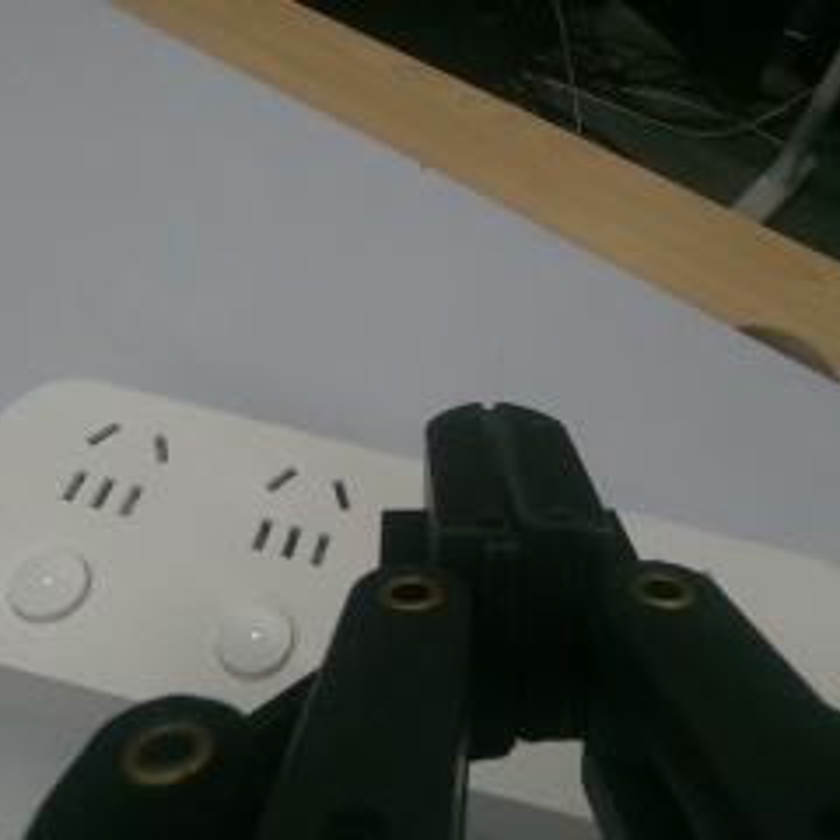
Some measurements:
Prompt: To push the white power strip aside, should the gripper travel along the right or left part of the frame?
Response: Left

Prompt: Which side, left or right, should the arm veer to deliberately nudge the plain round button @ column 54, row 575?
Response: Left

